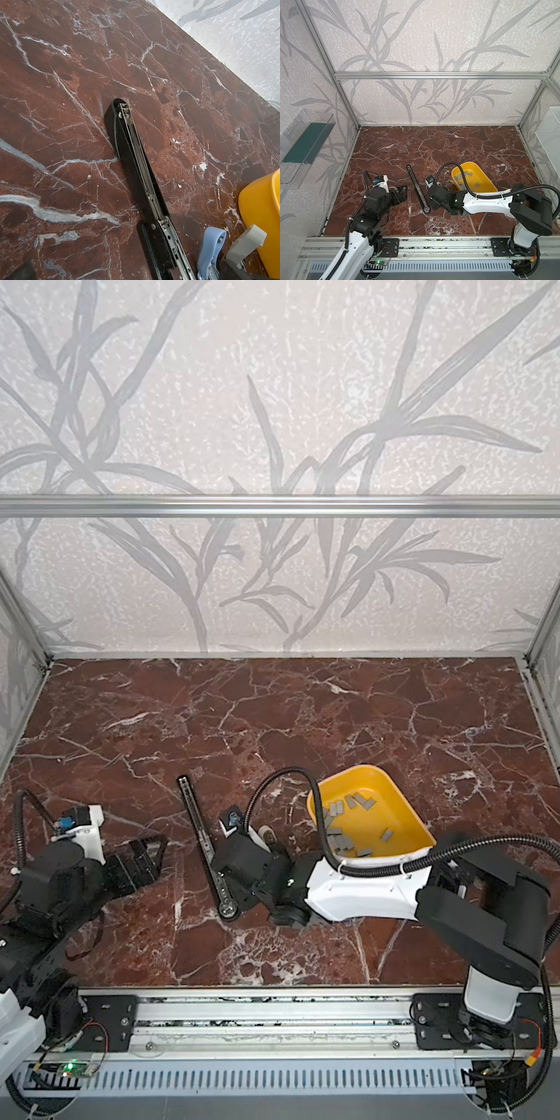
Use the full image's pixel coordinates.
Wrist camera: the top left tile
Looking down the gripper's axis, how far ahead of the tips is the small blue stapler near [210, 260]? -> Around 8.4 centimetres
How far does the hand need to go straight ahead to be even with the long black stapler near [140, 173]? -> Around 12.0 centimetres
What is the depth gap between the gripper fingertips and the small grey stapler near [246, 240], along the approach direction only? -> Around 9.7 centimetres
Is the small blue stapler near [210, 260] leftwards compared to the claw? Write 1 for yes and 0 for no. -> 0
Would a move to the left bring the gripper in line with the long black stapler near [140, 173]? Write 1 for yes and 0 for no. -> 0
